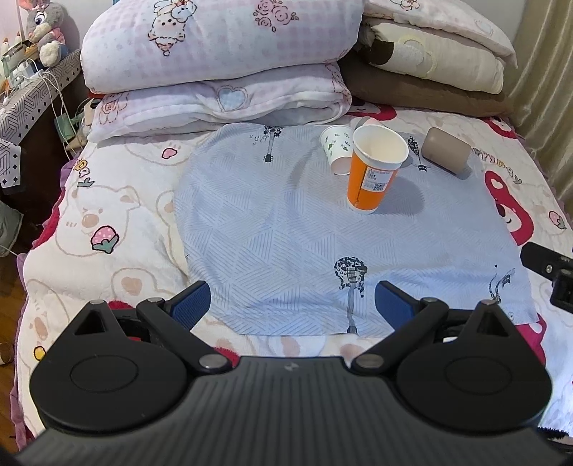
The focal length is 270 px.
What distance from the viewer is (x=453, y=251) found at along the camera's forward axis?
407 millimetres

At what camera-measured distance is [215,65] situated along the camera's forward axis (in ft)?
1.528

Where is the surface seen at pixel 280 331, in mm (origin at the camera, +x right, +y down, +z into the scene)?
(-12, 149, 340)

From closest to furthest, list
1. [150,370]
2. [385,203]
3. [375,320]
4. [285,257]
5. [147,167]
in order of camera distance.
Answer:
[150,370] → [375,320] → [285,257] → [385,203] → [147,167]

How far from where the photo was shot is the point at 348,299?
36.3 cm

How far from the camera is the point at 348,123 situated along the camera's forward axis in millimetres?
616

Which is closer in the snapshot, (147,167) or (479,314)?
(479,314)

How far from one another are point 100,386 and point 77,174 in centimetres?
67.0

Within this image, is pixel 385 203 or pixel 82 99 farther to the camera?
pixel 82 99

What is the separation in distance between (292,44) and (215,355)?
54.5 cm

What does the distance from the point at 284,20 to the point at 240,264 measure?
1.465ft

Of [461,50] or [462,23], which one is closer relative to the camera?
[462,23]

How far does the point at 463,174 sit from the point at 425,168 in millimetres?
112

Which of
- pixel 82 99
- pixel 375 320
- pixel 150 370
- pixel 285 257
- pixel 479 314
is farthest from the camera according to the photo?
pixel 82 99

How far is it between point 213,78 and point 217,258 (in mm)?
393

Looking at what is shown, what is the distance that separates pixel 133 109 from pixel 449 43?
2.756ft

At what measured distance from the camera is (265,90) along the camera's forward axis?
53.3cm

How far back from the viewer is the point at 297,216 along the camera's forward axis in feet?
1.450

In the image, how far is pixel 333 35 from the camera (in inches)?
17.36

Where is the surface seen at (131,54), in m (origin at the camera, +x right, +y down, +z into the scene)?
(-0.318, -0.336, 0.389)

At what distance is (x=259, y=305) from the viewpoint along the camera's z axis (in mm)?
355

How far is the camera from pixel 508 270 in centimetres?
38.0

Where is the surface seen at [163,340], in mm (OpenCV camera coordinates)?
(-37, 35, 68)
